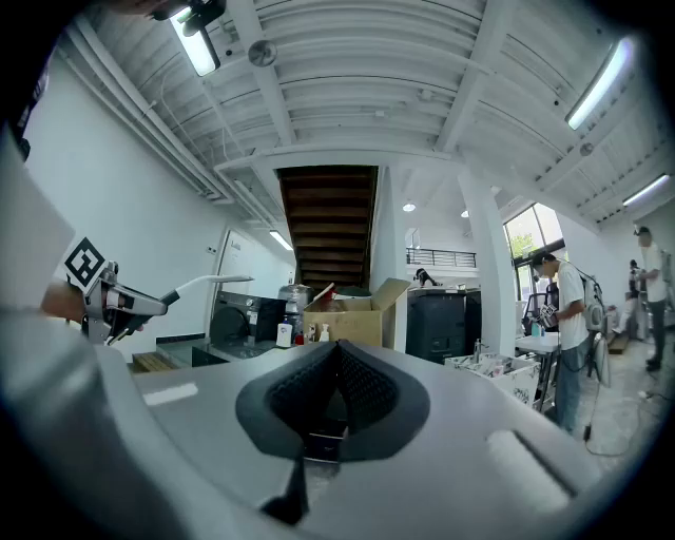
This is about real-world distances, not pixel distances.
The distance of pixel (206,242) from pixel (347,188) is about 2.40 m.
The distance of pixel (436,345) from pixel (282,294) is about 1.97 m.
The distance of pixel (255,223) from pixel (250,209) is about 0.55 m.
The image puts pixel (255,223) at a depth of 3.05 m.
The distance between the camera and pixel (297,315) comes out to 2.07 m.
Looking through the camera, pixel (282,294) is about 2.21 m away.
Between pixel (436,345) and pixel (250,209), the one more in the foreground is pixel (436,345).
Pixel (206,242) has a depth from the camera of 2.19 m.
